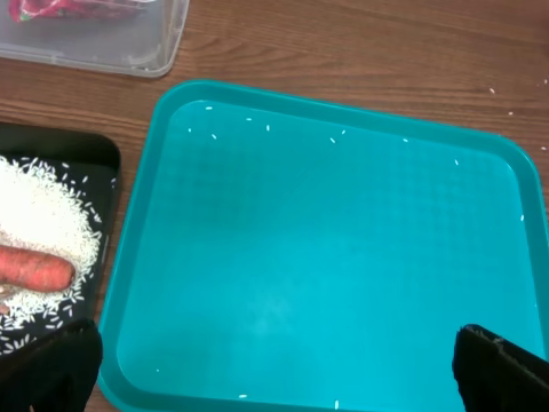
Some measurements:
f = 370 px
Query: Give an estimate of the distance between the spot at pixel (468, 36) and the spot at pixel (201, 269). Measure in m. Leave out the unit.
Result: 0.455
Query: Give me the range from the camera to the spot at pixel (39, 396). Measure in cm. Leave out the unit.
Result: 7.4
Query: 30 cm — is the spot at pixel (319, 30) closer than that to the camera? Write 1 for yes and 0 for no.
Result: 0
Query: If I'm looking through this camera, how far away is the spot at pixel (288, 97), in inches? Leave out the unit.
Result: 15.2
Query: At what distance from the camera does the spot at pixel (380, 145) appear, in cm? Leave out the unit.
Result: 39.8
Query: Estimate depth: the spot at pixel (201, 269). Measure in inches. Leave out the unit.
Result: 12.7
